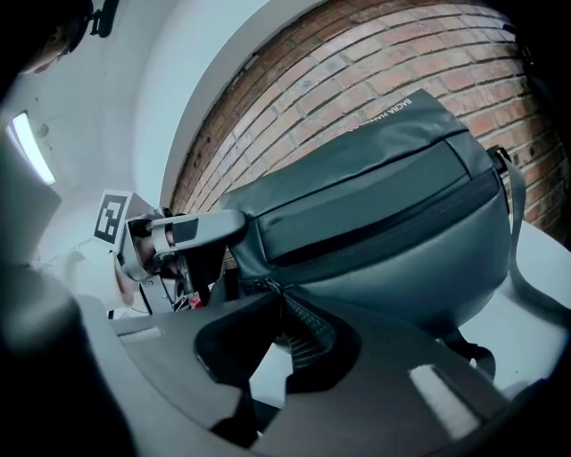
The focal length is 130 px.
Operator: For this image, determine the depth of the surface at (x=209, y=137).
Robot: The estimated depth of the surface at (x=209, y=137) from the camera is 19.5 inches.
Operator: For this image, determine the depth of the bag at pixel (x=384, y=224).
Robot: The estimated depth of the bag at pixel (x=384, y=224) from the camera is 4.0 inches.
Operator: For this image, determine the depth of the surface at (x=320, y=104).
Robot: The estimated depth of the surface at (x=320, y=104) from the camera is 10.6 inches.
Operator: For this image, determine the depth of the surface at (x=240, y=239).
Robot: The estimated depth of the surface at (x=240, y=239) from the camera is 5.7 inches.
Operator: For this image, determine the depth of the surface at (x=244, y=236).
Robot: The estimated depth of the surface at (x=244, y=236) from the camera is 5.6 inches.
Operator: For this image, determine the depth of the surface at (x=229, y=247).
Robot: The estimated depth of the surface at (x=229, y=247) from the camera is 5.8 inches.
